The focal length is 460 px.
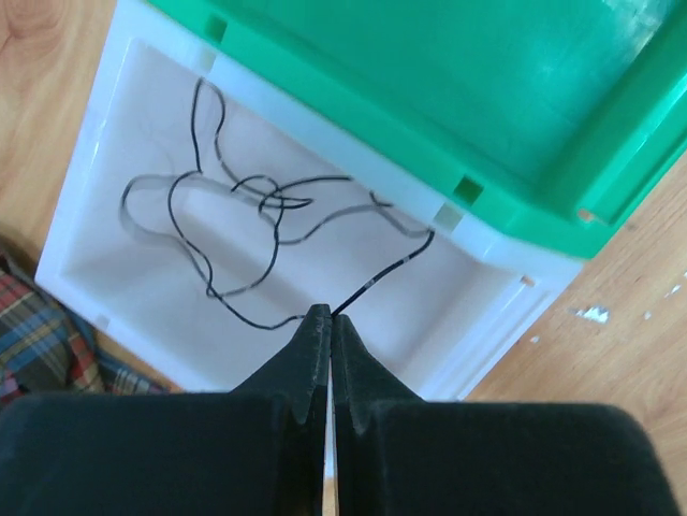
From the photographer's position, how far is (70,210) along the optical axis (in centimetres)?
17.3

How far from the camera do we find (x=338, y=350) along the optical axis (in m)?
0.105

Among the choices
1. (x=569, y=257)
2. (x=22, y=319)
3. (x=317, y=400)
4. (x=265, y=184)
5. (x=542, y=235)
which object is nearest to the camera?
(x=317, y=400)

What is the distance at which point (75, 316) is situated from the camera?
282 millimetres

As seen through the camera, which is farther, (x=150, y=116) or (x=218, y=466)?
(x=150, y=116)

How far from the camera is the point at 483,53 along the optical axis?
19.0 centimetres

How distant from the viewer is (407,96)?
201 millimetres

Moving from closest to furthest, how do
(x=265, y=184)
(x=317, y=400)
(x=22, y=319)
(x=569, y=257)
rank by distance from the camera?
(x=317, y=400) < (x=569, y=257) < (x=265, y=184) < (x=22, y=319)

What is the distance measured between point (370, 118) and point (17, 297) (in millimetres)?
248

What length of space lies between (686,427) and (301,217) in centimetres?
20.6

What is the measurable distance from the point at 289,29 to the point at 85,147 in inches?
3.90

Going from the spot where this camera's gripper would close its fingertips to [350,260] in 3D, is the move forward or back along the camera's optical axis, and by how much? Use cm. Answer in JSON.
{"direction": "forward", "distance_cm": 8.3}

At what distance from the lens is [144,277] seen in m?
0.208

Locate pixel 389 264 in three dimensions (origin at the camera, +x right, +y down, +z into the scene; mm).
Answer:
(22, 4, 228)

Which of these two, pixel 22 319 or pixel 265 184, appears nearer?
pixel 265 184

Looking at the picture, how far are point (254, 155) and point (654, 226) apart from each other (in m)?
0.181

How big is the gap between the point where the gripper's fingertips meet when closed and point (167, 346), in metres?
0.077

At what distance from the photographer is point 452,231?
5.42 inches

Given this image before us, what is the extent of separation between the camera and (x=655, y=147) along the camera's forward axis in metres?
0.150

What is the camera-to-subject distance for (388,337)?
23.8 centimetres

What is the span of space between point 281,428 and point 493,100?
0.187m

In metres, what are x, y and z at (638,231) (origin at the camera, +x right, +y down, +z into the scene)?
(0.124, -0.011, 0.197)

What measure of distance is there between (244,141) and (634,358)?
210 millimetres

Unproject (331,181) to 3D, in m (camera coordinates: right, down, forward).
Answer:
(-0.006, -0.037, 0.224)

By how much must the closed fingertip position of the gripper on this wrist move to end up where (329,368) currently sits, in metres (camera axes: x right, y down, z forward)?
(0.001, 0.003, -0.052)

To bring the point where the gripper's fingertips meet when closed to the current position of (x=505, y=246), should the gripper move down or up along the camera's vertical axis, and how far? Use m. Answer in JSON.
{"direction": "up", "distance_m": 0.023}

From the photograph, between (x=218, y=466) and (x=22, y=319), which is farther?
(x=22, y=319)
